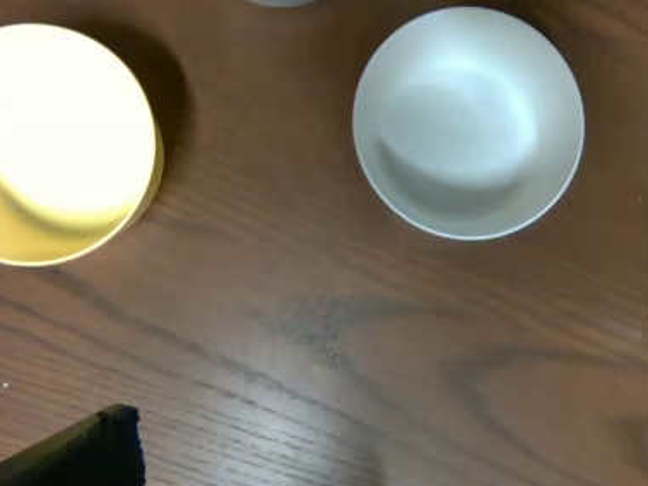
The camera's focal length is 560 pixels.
**Question:** Would cropping away the left half of this picture keep the yellow bowl at pixel 31,136 in view?
**Answer:** No.

**Question:** If one sentence says the white bowl at pixel 469,113 is not left of centre and another says the white bowl at pixel 469,113 is not right of centre, which sentence is wrong, the second or the first?
**Answer:** The second.

**Question:** Which way, right or left, should the yellow bowl at pixel 31,136 be pushed, as seen from the camera, to bring it to the middle of the picture?
**Answer:** Right.

